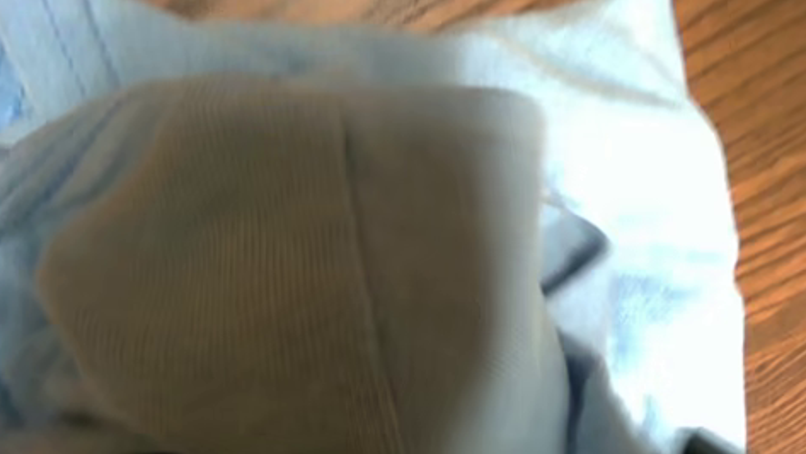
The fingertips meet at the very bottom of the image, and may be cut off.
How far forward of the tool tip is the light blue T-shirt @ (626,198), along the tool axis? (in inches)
3.0 in
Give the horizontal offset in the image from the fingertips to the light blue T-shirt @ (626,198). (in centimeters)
right: 4.9 cm
